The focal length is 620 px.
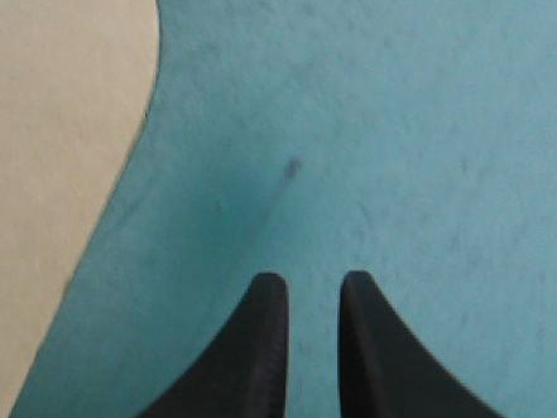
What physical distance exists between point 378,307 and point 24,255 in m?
0.211

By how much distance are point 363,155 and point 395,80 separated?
3.9 cm

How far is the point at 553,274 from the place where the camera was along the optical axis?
307 mm

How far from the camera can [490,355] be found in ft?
1.009

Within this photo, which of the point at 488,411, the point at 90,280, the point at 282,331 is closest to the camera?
the point at 488,411

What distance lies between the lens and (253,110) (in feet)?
0.935

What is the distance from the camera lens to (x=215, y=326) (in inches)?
11.54

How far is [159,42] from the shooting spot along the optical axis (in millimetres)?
278

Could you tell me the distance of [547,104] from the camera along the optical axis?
299 millimetres

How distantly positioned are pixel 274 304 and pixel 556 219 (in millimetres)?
241

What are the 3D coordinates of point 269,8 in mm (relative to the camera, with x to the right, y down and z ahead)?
(-4, -92, 281)

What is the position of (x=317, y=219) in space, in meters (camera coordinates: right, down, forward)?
(0.018, 0.005, 0.293)

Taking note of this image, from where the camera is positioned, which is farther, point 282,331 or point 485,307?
point 485,307

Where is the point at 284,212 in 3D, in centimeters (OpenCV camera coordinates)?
(0.3, 0.2, 29.1)

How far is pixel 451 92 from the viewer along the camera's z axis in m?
0.294

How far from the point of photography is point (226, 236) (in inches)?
11.40

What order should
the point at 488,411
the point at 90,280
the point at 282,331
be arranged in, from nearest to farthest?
the point at 488,411
the point at 282,331
the point at 90,280

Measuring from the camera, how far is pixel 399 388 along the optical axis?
0.265 feet

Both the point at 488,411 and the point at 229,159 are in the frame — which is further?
the point at 229,159

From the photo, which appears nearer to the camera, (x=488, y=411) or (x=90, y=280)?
(x=488, y=411)

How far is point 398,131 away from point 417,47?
4.1 centimetres

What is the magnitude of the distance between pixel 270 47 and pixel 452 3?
9.1 cm

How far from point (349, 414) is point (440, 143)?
0.207 meters
